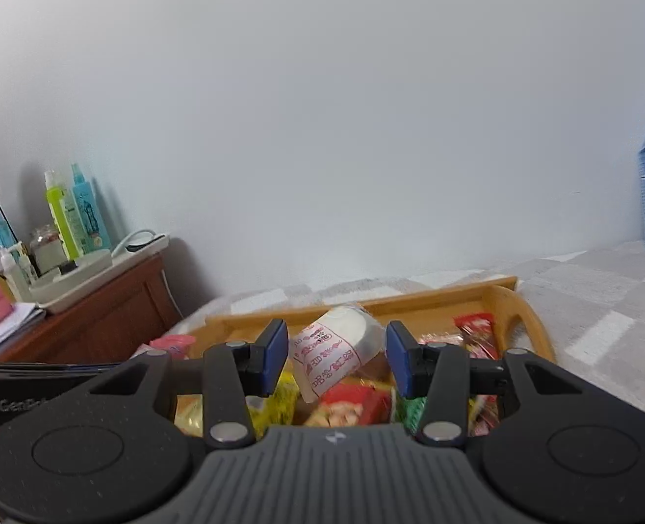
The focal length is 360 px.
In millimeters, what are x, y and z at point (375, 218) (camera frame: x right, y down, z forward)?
(79, -64, 540)

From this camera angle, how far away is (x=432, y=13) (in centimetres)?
39.2

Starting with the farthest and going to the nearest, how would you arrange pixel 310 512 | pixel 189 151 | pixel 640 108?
pixel 189 151 > pixel 640 108 > pixel 310 512

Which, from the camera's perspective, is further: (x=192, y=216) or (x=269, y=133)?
(x=192, y=216)

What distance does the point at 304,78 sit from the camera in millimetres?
484

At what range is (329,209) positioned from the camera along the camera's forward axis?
55.6 centimetres

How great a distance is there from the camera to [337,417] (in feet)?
0.683

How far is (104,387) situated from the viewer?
0.236 feet

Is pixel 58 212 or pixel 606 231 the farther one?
pixel 58 212

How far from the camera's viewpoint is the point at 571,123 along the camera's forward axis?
39.2cm

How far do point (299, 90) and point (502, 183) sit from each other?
12.62 inches

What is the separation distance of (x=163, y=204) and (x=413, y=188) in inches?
18.27

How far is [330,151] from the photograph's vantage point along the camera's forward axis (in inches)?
20.43

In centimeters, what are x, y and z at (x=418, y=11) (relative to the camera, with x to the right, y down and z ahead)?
(12.7, -33.5, 39.6)

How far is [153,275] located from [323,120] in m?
0.382

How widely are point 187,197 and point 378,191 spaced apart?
346 millimetres

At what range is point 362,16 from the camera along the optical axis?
1.383 ft

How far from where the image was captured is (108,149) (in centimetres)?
65.0

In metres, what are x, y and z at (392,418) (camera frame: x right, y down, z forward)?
(0.044, 0.101, 0.218)

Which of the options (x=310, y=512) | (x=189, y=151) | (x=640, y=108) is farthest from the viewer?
(x=189, y=151)

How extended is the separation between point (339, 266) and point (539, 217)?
1.049ft

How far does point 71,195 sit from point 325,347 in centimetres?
72.1

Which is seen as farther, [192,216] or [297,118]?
[192,216]
